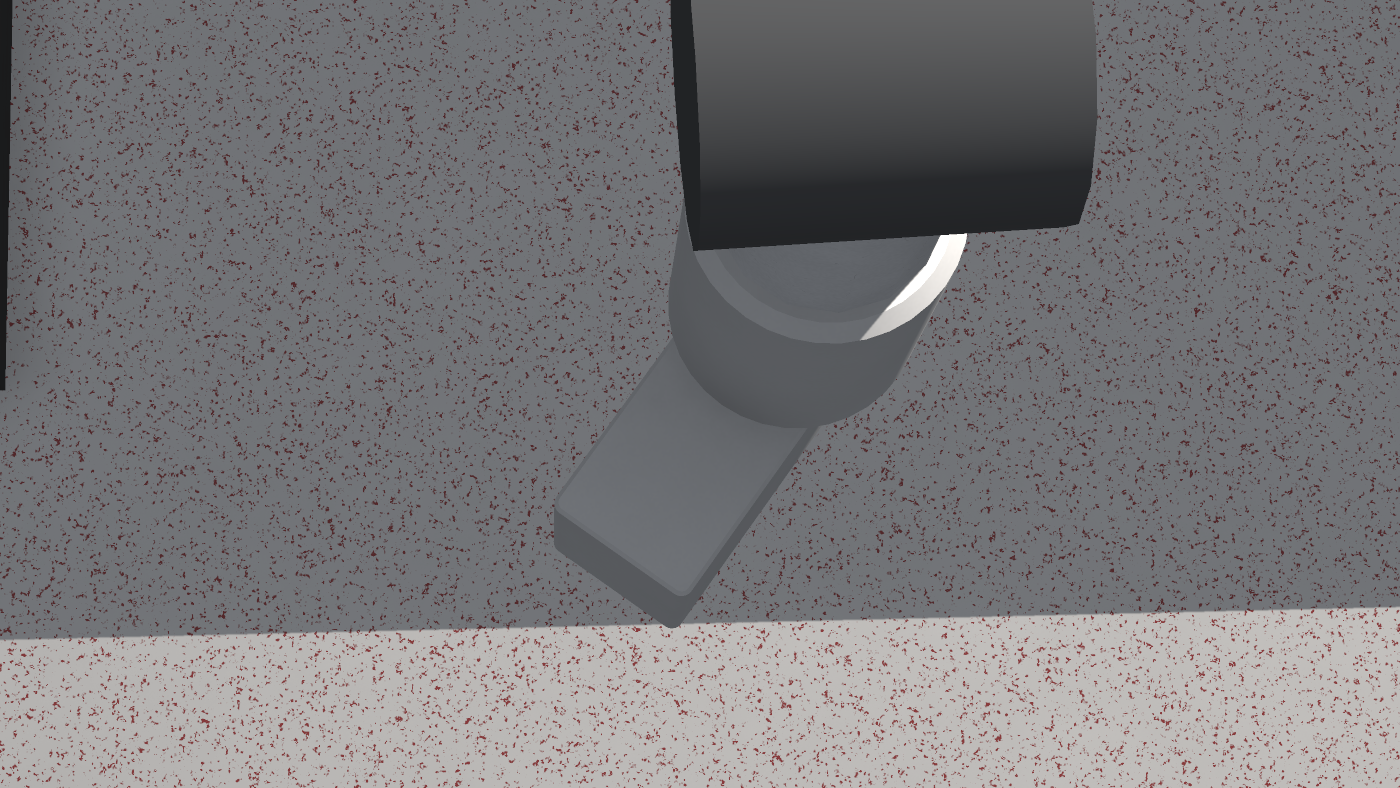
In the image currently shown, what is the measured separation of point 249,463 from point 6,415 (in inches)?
5.30

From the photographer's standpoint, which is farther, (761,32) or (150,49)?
(150,49)

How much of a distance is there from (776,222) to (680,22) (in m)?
0.036

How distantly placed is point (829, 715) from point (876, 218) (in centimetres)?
113.9

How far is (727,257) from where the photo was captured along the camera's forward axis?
501mm

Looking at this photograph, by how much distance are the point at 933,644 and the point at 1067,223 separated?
113.8cm

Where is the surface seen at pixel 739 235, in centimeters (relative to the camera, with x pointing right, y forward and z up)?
(0.6, 42.6, 2.4)

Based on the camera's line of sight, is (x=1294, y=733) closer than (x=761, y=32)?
No

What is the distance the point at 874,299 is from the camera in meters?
0.498

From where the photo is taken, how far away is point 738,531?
0.583m

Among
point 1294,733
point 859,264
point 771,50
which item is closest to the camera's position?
point 771,50

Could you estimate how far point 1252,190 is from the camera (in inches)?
63.61

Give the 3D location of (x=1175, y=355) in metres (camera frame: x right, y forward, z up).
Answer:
(0.265, 1.594, 0.021)

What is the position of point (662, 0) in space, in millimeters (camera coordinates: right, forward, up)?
(-21, 1621, 223)

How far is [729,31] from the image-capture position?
1.340 ft

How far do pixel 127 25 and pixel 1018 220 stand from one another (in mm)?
1242

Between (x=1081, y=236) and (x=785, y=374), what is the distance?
3.609ft

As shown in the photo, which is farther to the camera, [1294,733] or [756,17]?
[1294,733]

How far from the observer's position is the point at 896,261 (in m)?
0.475

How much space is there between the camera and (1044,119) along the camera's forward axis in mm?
413

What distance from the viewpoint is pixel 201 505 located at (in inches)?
61.06

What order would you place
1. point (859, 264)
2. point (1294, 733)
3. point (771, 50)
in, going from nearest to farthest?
point (771, 50), point (859, 264), point (1294, 733)

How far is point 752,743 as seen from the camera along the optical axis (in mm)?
1540
